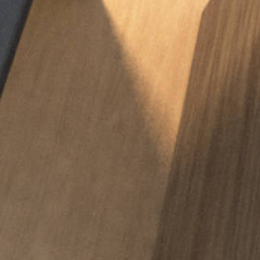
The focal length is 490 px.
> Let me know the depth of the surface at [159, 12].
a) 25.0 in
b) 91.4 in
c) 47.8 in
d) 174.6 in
c
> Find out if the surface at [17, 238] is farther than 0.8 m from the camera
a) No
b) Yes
b
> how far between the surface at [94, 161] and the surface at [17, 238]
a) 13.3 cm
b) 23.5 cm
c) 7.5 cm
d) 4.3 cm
b
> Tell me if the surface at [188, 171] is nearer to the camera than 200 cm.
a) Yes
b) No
a
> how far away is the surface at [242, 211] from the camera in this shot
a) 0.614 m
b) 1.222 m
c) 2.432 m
a
